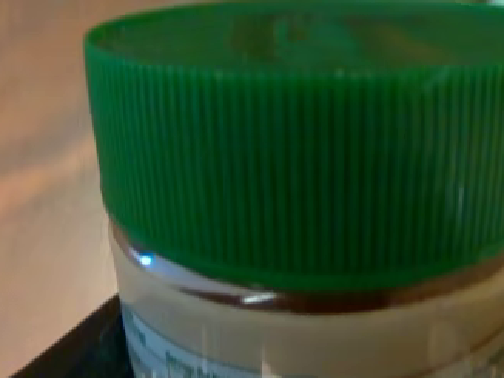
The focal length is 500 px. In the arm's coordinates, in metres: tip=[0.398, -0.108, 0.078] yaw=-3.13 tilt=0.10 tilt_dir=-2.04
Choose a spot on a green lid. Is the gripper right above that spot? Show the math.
Green lid: at (324, 128)
Spot straight below the gripper: (306, 159)
Gap right in the image: about 0.000 m
Gap up in the image: about 0.049 m
Image right, in the arm's axes = (cos(yaw), sin(yaw)) = (cos(-3.13), sin(-3.13)) = (-1.000, -0.012)
Image up, in the arm's axes = (-sin(yaw), cos(yaw)) = (0.012, -1.000)
Move = gap right * image right + gap up * image up = 0.000 * (-1.000, -0.012) + 0.049 * (0.012, -1.000) = (0.001, -0.049) m
Goal = tip + move = (0.398, -0.108) + (0.001, -0.049) = (0.399, -0.157) m
Length of the move = sqrt(0.001^2 + (-0.049)^2) = 0.049 m
Lined up (within 0.02 m)? 0.049 >= 0.02, so no
